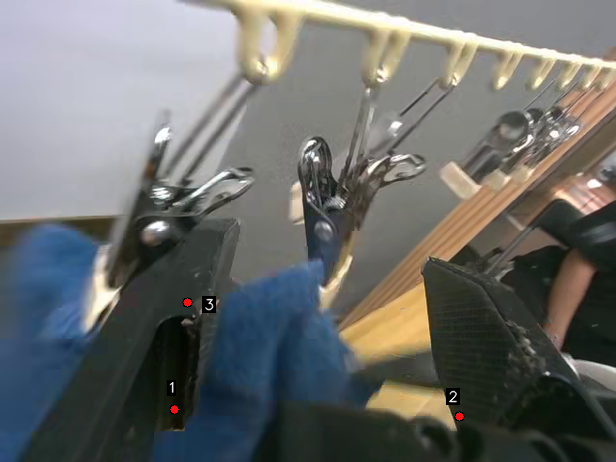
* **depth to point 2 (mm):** 78
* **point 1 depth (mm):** 69
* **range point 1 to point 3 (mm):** 21
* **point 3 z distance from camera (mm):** 66
